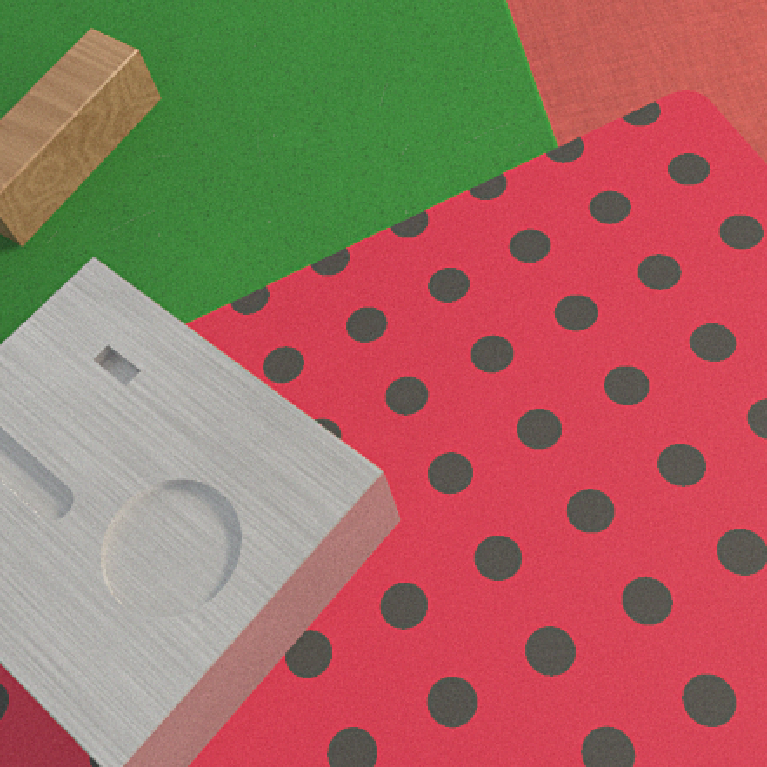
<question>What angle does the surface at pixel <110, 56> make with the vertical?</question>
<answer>About 90 deg</answer>
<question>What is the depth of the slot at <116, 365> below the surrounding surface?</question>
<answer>About 0.6 cm</answer>
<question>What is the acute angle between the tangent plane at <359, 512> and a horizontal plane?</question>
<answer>About 89 deg</answer>
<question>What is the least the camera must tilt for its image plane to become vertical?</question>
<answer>About 60 deg</answer>
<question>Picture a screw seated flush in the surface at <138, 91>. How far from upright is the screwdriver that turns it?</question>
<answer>About 90 deg</answer>
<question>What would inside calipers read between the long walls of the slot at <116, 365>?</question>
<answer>About 0.7 cm</answer>
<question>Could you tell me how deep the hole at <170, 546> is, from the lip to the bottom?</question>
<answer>About 0.4 cm</answer>
